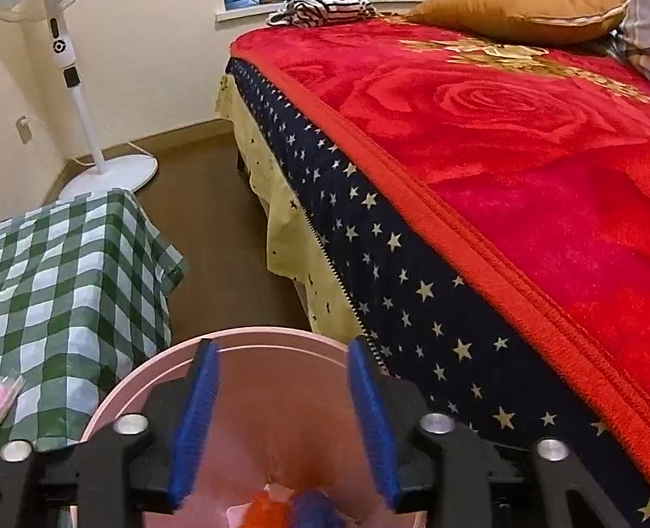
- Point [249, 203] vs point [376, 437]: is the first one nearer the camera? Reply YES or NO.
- NO
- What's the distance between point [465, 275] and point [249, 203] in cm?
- 103.1 centimeters
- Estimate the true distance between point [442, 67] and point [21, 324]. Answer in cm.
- 53.3 centimeters
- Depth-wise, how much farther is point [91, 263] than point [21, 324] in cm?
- 6.7 centimeters
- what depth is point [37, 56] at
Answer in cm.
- 105.1 centimeters
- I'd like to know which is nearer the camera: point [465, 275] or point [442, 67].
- point [465, 275]
